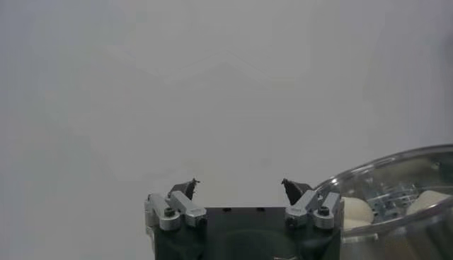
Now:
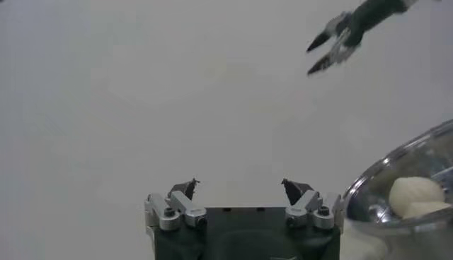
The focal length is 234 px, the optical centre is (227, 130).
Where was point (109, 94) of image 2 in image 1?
[88, 64]
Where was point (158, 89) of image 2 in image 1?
[141, 70]
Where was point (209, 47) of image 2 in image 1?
[199, 41]
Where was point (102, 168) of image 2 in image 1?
[67, 137]
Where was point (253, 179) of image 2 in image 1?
[216, 175]
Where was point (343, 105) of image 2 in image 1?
[311, 123]
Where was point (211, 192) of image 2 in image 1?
[174, 181]
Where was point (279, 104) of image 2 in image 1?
[254, 110]
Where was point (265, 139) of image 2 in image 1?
[234, 140]
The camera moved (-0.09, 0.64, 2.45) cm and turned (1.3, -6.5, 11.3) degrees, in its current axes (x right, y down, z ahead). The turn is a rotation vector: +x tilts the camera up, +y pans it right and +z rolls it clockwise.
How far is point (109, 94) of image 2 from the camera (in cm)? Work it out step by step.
Same point in image 1: (88, 64)
Lens distortion: small
With the camera's turn undone = (88, 64) rotated by (-1.3, 6.5, -11.3) degrees = (113, 98)
Disparity in x = 113 - 109 = 4 px, too small to triangulate
Estimated depth ≈ 72.1 cm
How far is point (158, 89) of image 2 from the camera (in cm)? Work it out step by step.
Same point in image 1: (141, 70)
Lens distortion: small
With the camera's turn undone = (141, 70) rotated by (-1.3, 6.5, -11.3) degrees = (161, 92)
Disparity in x = 161 - 158 = 3 px, too small to triangulate
Estimated depth ≈ 71.8 cm
